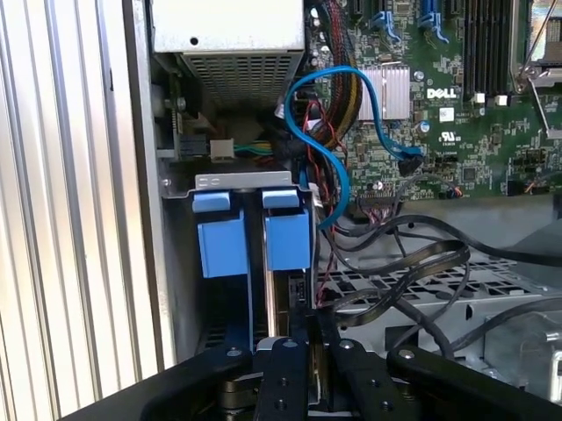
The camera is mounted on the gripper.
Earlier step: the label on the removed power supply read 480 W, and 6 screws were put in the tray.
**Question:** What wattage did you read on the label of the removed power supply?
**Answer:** The label on the removed power supply read 480 W.

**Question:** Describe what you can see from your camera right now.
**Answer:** I'm looking down into an open computer case, with a circuit board at the upper right and a metal box at the top. Two blue plastic tabs sit near the middle, with a bright blue cable and several black cables beside them. Ridged metal runs down the left side, and my dark gripper reaches in from the bottom.

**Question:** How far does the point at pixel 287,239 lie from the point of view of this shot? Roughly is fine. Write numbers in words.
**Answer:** Six inches

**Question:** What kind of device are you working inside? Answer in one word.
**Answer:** Computer

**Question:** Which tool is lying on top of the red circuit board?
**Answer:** The circuit board is green, not red, and I see no tool lying on it.

